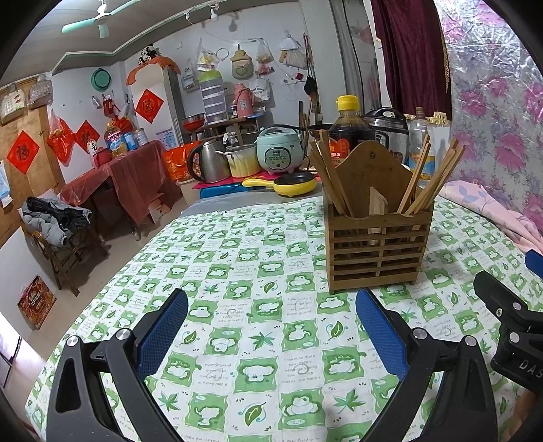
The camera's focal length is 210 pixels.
Looking at this photo, what's the depth of the spot at pixel x=354, y=291? I need it in metres. Answer in JSON.
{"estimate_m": 0.275}

I want to know how far the spot at pixel x=350, y=295 is from the camera. I need it in metres. Answer in JSON.
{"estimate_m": 0.269}

I want the one farther from the camera, the spot at pixel x=161, y=127 or the spot at pixel x=150, y=270. Answer in JSON.
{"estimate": "spot at pixel x=161, y=127"}

Estimate the real-world distance between the spot at pixel x=354, y=291 and the spot at pixel x=150, y=270. I need it in metres. Answer in JSON.
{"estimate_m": 0.398}

Compare the depth of the spot at pixel x=254, y=410 and the spot at pixel x=125, y=177; which is closer to the camera? Answer in JSON.
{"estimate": "spot at pixel x=254, y=410"}

Distance of the spot at pixel x=236, y=130 from camera < 1 m? Answer in JSON.
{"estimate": false}

